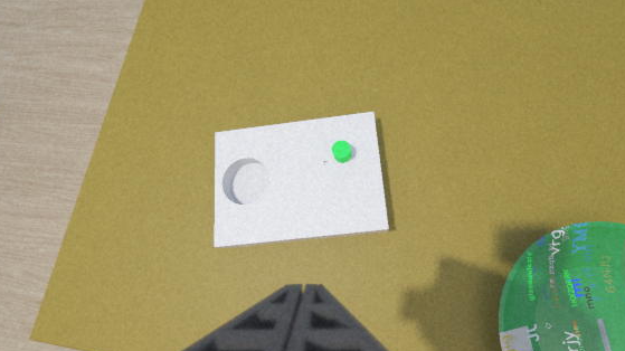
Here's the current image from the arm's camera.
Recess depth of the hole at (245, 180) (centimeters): 2
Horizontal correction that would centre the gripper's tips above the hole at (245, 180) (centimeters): 15
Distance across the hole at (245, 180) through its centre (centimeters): 5
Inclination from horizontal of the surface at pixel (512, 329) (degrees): 32
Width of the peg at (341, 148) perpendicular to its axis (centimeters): 2
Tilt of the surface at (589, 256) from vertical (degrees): 61
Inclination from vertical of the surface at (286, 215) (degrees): 90
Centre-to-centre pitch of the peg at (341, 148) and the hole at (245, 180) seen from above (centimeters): 10
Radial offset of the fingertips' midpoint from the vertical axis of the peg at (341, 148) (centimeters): 12
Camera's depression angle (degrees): 70
